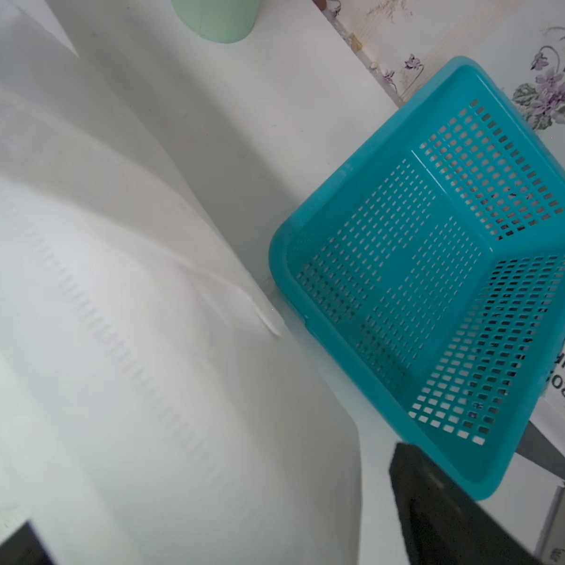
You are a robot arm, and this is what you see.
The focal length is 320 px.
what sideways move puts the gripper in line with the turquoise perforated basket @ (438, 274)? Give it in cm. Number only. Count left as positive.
-23.3
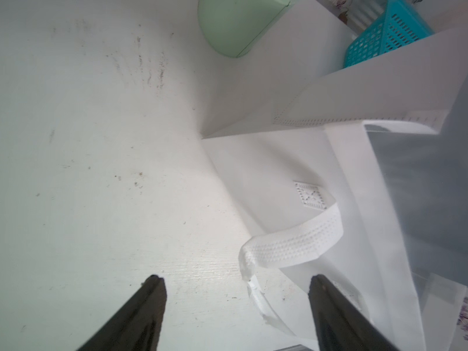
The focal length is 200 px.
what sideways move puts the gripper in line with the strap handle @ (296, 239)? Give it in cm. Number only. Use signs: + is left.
-3.5
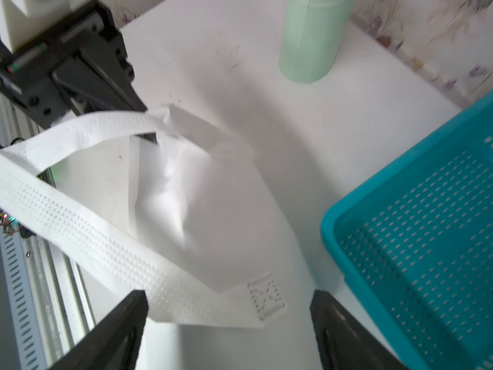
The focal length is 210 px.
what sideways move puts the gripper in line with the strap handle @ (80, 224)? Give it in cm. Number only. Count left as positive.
7.9
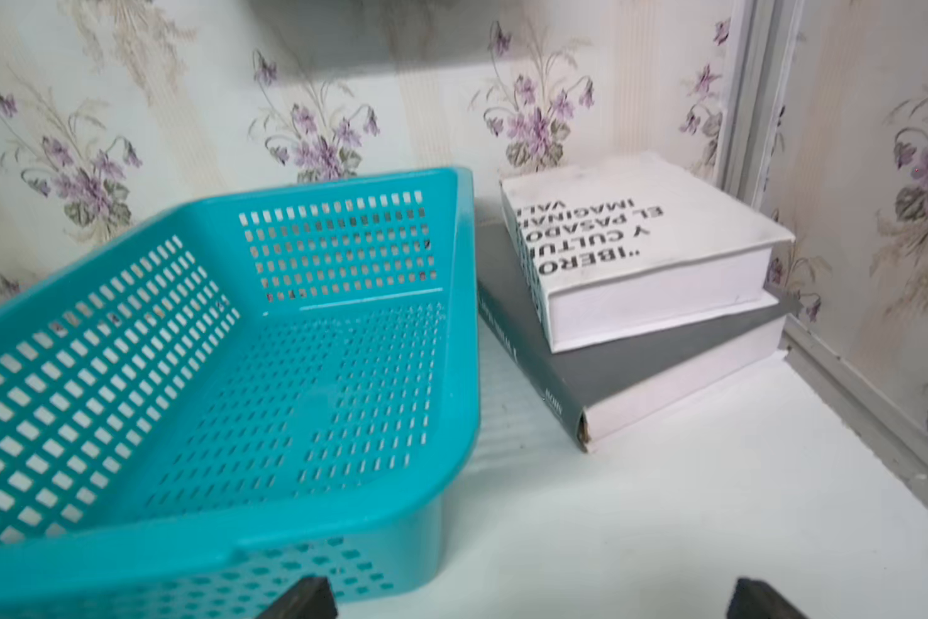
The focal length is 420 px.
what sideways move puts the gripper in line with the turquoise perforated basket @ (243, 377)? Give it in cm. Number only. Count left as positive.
22.5
